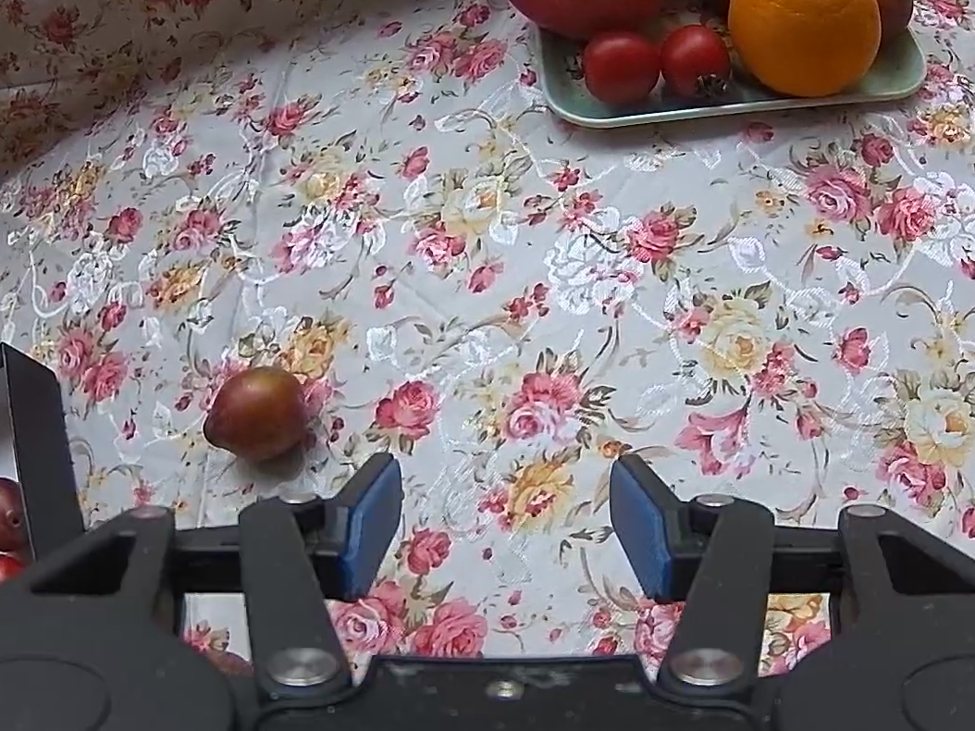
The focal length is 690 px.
### How wide do my fingers need to spread to hold the red tomato located at (621,62)?
33 millimetres

### I'd like the distance from the camera to the brownish fruit located at (256,417).
235 millimetres

### Can you tell how far the red tomato located at (621,62) is from the camera?
276 millimetres

### What distance separates the floral cloth from the camera?
376 millimetres

